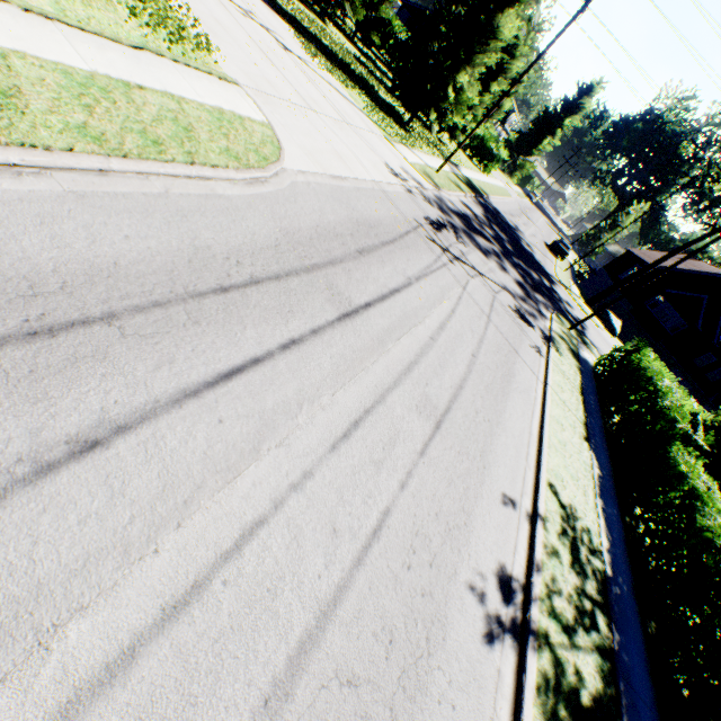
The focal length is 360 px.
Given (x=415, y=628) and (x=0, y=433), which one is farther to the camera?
(x=415, y=628)

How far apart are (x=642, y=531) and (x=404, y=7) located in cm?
6075

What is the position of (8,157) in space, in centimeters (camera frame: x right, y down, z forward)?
(-394, -227, 403)

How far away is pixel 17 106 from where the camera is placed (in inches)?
176

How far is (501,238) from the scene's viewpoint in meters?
23.8

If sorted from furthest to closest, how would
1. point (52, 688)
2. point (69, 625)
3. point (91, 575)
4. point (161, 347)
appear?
point (161, 347) → point (91, 575) → point (69, 625) → point (52, 688)

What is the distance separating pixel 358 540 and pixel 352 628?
86cm

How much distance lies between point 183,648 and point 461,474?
15.7 ft

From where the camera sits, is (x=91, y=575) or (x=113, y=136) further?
(x=113, y=136)

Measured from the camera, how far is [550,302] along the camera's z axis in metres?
22.0

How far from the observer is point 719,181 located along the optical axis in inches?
1192

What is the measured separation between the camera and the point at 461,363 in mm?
8945

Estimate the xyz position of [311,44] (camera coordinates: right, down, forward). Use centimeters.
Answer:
(-254, -1639, 1870)

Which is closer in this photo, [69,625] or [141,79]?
[69,625]

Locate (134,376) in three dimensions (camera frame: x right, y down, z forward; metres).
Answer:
(-2.31, 0.17, 3.68)

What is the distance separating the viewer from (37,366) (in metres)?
3.20

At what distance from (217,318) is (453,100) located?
24.4 meters

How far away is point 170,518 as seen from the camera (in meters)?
3.21

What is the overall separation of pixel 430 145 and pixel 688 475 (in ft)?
82.7

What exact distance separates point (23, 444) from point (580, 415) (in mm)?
14456

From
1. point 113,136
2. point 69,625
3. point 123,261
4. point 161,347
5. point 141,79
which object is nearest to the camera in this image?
point 69,625

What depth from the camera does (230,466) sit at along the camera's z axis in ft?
12.5

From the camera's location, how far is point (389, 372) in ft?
21.9
